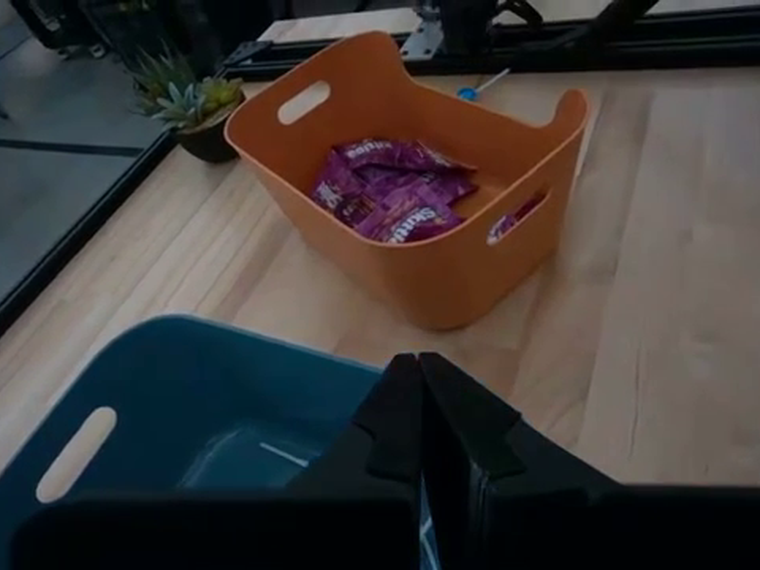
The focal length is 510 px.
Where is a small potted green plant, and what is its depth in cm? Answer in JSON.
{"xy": [192, 103], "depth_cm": 57.2}
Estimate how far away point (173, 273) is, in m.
0.532
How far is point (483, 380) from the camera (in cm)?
35.7
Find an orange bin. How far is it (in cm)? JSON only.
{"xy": [445, 276], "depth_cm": 32.6}
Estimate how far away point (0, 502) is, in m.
0.273
